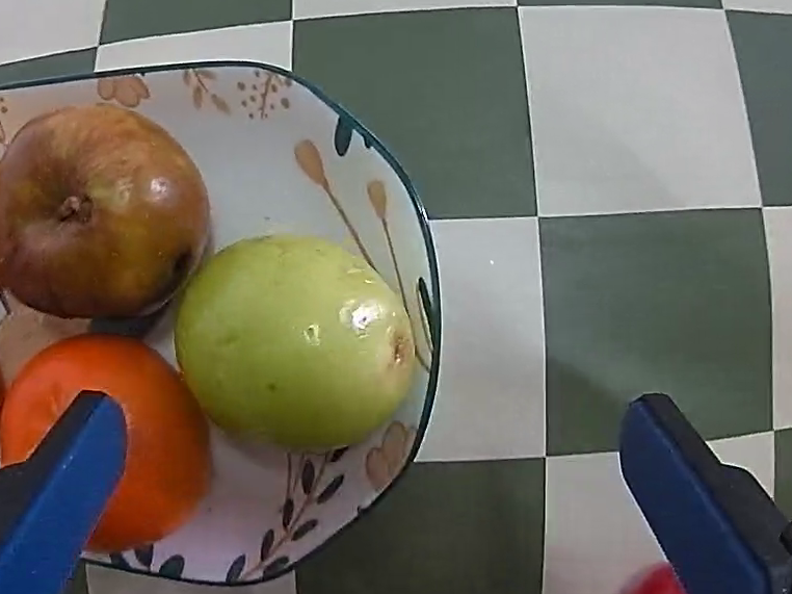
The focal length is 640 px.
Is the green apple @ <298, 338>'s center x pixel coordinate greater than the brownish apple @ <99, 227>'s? yes
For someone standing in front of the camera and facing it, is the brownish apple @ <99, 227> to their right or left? right
